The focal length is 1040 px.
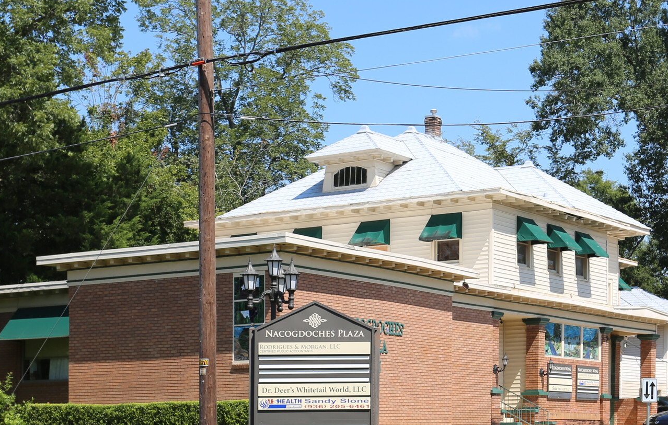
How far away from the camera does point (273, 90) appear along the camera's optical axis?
55887 millimetres

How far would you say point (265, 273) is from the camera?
949 inches

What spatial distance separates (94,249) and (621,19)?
3279cm

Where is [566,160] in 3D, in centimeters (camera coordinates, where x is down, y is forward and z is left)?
(-293, 5908, -1318)

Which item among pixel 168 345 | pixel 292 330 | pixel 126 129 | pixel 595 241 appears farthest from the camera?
pixel 126 129

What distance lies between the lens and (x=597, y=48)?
2191 inches

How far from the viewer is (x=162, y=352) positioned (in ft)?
82.7

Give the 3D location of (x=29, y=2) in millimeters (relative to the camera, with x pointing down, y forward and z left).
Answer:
(-7225, 36544, 10504)

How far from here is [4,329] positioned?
101ft

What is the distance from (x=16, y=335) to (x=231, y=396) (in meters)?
8.84

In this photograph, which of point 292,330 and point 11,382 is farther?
point 11,382

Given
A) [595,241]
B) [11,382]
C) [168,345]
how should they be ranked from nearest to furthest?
[168,345] → [11,382] → [595,241]

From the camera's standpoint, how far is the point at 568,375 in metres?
35.6

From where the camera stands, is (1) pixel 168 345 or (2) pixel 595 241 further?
(2) pixel 595 241

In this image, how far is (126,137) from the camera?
4773 centimetres

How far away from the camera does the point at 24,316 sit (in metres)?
30.7

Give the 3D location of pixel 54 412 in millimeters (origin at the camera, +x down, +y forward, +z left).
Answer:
(4870, 25297, 6807)

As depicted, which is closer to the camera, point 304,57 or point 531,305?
point 531,305

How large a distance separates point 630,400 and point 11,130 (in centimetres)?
2510

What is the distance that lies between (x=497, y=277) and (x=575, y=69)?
83.8 ft

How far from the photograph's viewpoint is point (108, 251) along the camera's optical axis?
25.5 m

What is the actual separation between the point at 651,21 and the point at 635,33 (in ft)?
4.88

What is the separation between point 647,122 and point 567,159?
17.5ft
